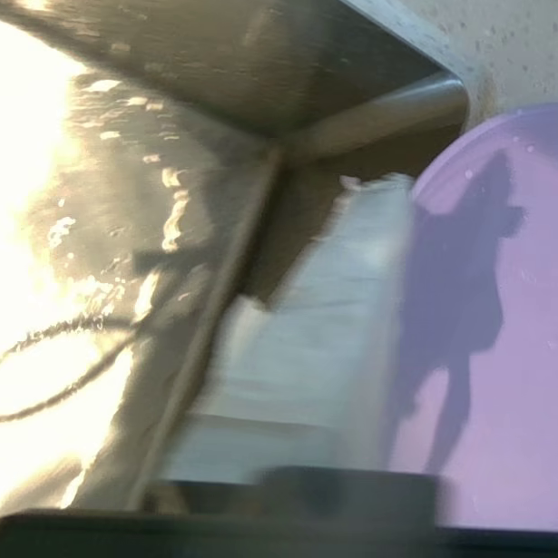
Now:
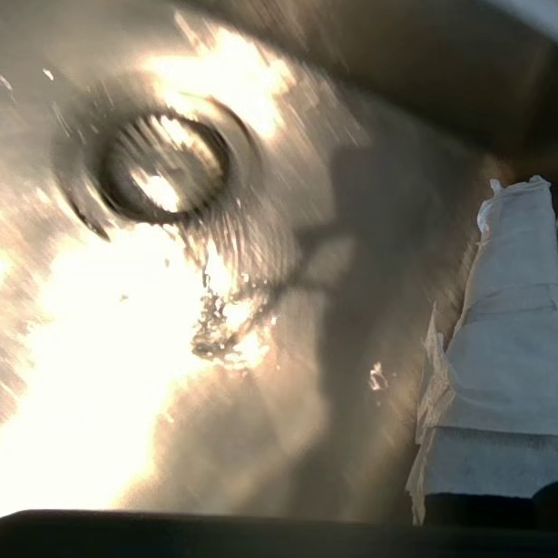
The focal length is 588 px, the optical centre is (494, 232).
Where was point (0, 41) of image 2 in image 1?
out of view
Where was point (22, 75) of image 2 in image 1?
out of view
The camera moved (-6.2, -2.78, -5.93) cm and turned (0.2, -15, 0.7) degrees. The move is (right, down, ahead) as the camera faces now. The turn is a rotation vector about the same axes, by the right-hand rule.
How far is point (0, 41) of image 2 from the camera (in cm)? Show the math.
Same point in image 1: out of view, so can't triangulate
Depth by eye ≈ 37.0 cm
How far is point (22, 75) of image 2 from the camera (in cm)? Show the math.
Same point in image 1: out of view, so can't triangulate
Depth by eye ≈ 37.4 cm
